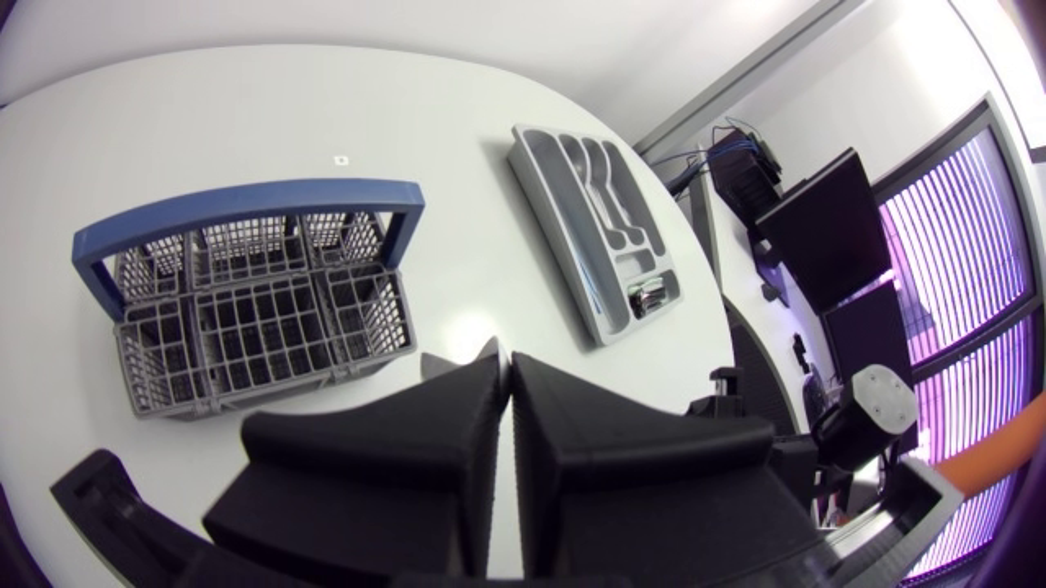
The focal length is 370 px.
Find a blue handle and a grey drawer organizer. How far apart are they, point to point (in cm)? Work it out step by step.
Blue handle: at (267, 195), depth: about 14.2 cm
Grey drawer organizer: at (618, 250), depth: about 59.7 cm
Difference across the image: about 29.5 cm
Depth difference = 59.7 - 14.2 = 45.5 cm
Distance = sqrt(difference across the image^2 + depth difference^2) = sqrt(29.5^2 + 45.5^2) = 54.2 cm
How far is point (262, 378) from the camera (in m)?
0.190
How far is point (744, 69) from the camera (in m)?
0.648
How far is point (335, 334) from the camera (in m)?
0.229
